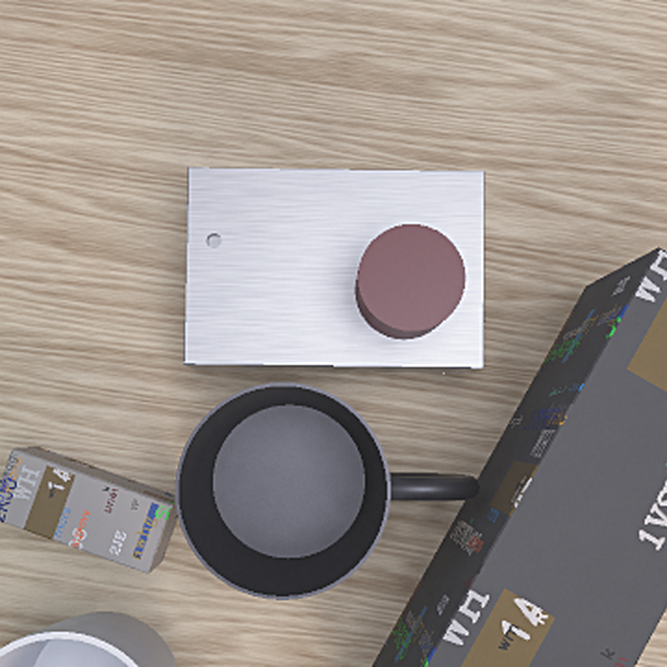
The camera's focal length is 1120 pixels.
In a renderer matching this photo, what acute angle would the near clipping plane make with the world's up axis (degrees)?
85

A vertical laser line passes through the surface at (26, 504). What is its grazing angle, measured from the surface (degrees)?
90

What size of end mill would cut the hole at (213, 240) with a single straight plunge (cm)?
0.7

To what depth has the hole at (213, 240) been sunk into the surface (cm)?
0.6

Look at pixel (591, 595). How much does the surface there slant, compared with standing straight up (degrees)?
90

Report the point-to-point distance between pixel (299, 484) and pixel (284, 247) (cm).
11.3

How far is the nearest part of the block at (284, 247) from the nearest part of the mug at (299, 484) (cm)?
1.0

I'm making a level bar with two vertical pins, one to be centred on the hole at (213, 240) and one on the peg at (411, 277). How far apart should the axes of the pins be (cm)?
8.7

